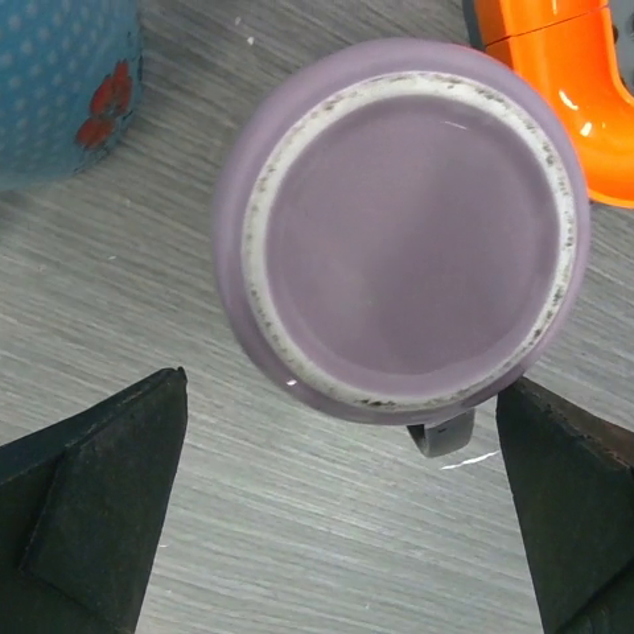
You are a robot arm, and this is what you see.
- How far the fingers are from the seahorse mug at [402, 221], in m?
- Roughly 0.054 metres.
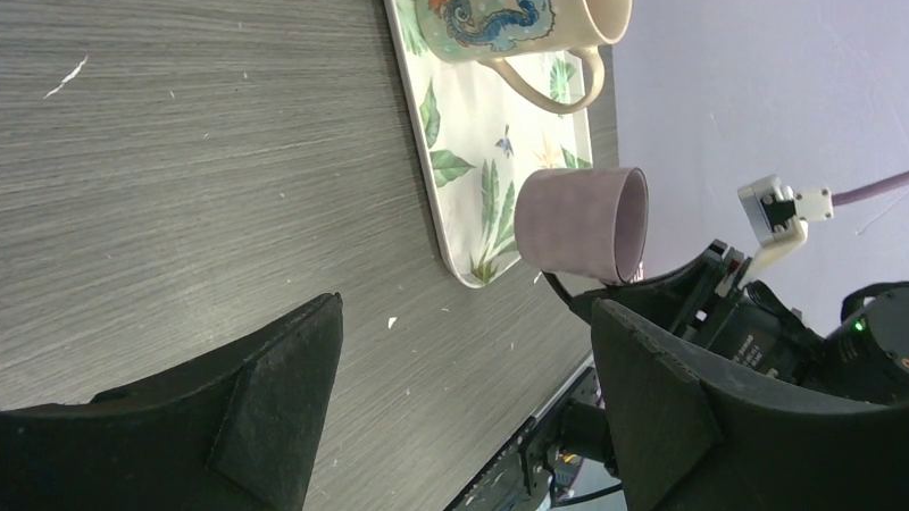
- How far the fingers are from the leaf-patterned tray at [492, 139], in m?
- Roughly 0.337 metres.
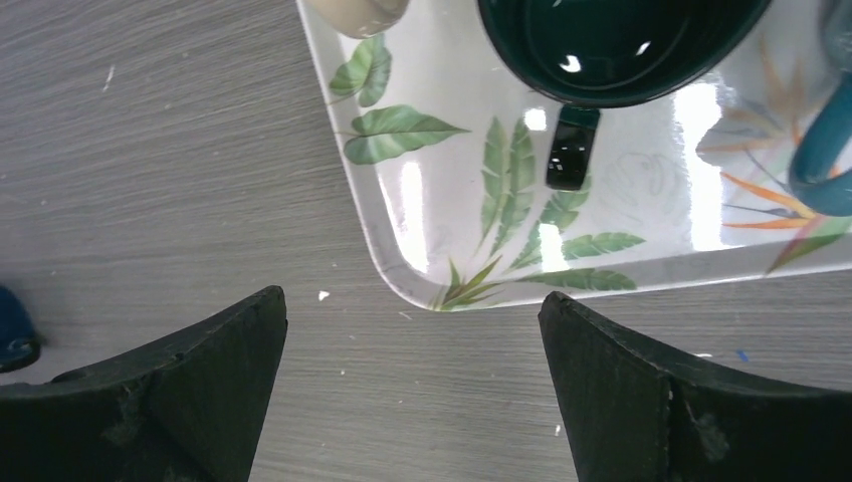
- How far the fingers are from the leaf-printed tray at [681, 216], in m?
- Roughly 0.155 metres.
